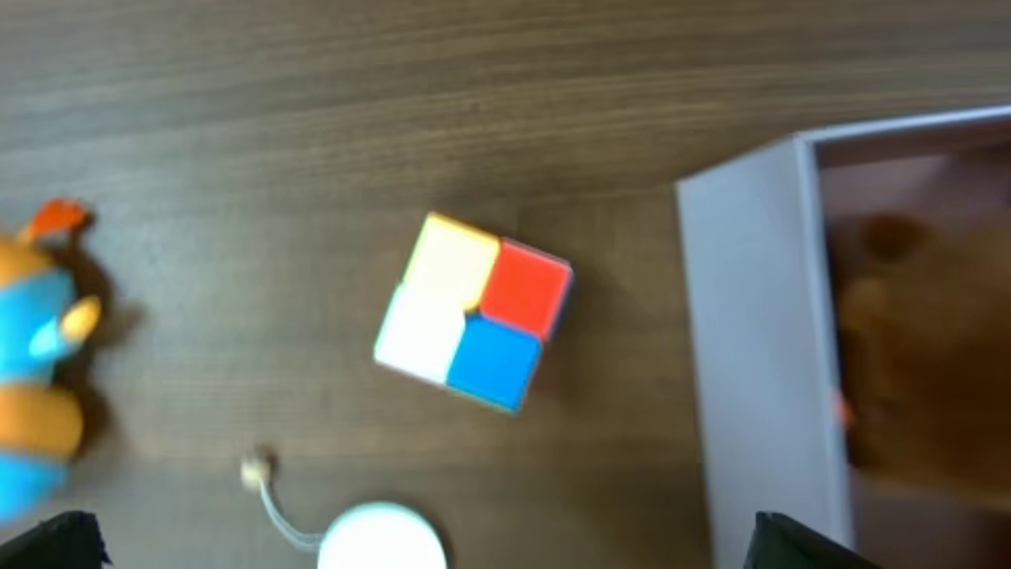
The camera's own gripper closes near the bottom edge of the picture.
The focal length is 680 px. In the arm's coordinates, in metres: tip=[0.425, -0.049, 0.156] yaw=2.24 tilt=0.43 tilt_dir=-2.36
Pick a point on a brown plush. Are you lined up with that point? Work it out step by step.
Brown plush: at (964, 304)
Spot straight below the gripper: (446, 380)
Error right in the picture ≈ 0.152 m
Error up in the picture ≈ 0.034 m
Picture right, in the arm's axes = (cos(yaw), sin(yaw)) = (cos(2.24), sin(2.24)) = (-0.620, 0.784)
Picture up, in the arm's axes = (-sin(yaw), cos(yaw)) = (-0.784, -0.620)
Move = error right × picture right + error up × picture up = 0.152 × (-0.620, 0.784) + 0.034 × (-0.784, -0.620) = (-0.121, 0.098) m
New position = tip + move = (0.425, -0.049) + (-0.121, 0.098) = (0.304, 0.049) m
Length of the move = √((-0.121)² + 0.098²) = 0.156 m
Lined up (within 0.02 m)? 0.156 ≥ 0.02, so no
